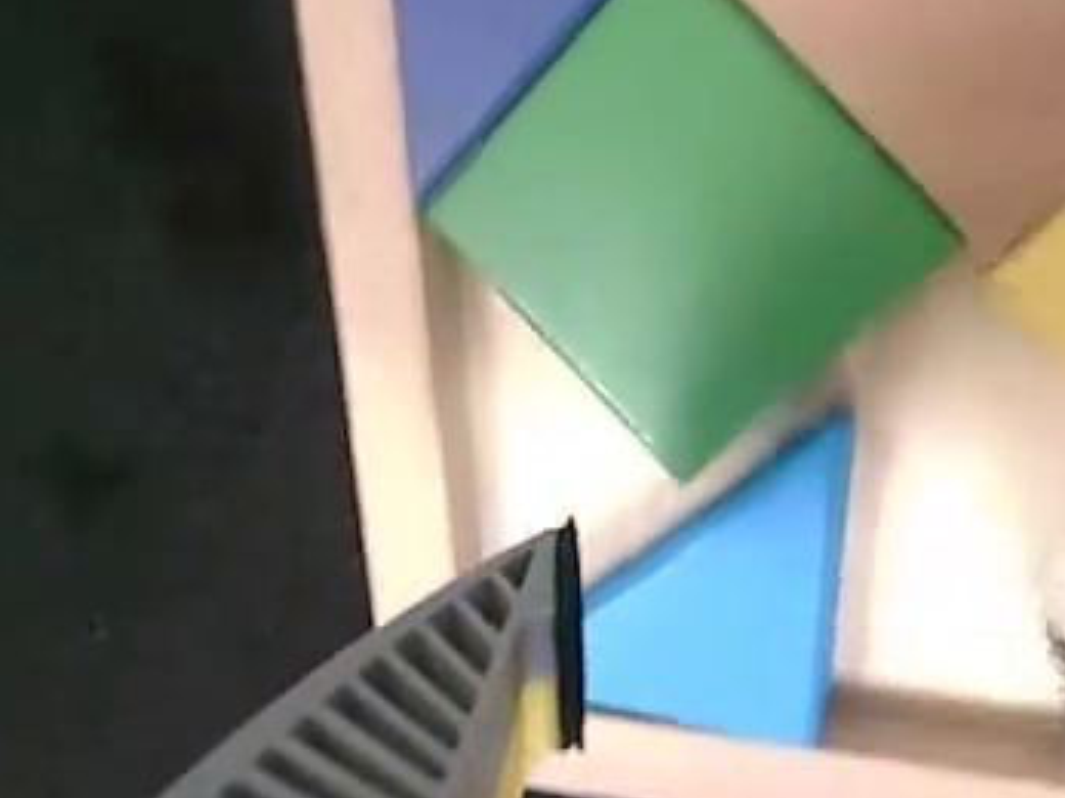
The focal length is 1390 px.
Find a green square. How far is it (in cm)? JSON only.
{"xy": [673, 204], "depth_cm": 13.0}
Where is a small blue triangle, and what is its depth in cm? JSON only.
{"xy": [710, 633], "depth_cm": 14.1}
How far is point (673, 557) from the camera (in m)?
0.141
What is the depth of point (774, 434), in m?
0.138
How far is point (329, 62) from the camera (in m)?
0.136
